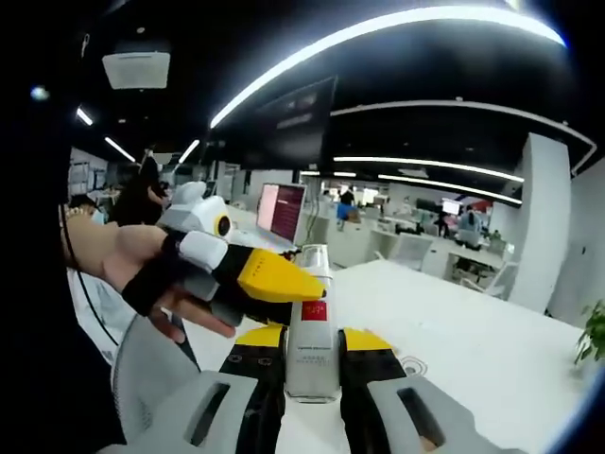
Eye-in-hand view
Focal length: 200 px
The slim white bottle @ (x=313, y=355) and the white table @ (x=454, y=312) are 80.2 cm apart.
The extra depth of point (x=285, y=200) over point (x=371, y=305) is 16.5 cm.
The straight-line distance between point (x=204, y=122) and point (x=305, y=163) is 450.9 cm.
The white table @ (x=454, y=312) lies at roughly 61.2 cm from the camera.
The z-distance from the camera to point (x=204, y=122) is 351.0 cm.
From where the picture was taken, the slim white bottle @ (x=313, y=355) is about 8.7 cm away.
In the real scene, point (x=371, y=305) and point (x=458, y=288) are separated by 61.1 cm, point to point.
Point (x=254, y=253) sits 12.5 cm from the camera.
